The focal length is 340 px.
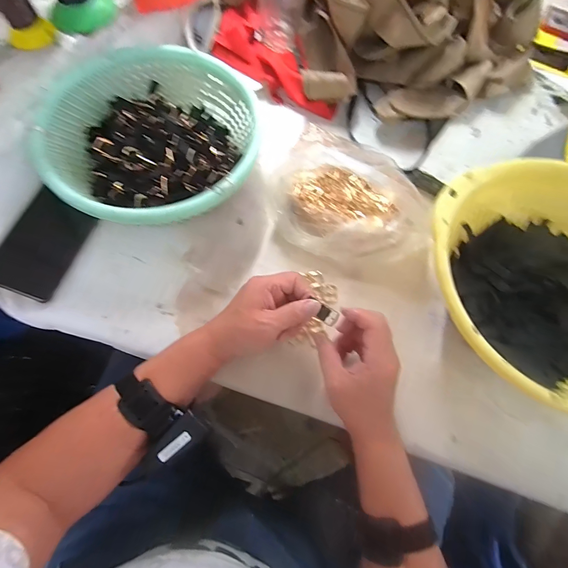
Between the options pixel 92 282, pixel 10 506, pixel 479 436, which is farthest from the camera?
pixel 92 282

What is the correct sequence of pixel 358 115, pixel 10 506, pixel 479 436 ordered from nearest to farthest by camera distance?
pixel 10 506 < pixel 479 436 < pixel 358 115

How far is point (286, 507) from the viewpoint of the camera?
0.53m

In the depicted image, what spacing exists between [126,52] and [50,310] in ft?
1.22

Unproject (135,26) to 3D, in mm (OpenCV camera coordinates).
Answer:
(-223, -386, 505)

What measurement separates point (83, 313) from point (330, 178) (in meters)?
0.38

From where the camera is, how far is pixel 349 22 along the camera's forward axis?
1.636 feet

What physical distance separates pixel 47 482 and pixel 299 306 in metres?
0.27

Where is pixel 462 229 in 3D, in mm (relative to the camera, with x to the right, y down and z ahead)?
(227, -69, 426)

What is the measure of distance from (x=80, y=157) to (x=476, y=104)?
59.2 cm

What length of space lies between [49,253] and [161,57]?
303 millimetres

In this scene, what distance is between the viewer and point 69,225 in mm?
448

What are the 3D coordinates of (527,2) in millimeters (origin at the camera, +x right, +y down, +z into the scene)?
(368, -425, 508)

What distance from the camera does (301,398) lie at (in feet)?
1.28

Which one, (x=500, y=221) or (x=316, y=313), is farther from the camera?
(x=500, y=221)

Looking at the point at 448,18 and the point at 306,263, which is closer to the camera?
the point at 306,263

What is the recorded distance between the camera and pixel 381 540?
31.1cm

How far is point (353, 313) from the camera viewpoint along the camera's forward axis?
13.79 inches

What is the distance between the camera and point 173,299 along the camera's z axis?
0.43 meters

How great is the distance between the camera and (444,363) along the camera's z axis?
0.42 m

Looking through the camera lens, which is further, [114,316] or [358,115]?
[358,115]

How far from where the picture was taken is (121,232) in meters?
0.45

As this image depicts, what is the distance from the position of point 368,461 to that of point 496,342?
203mm
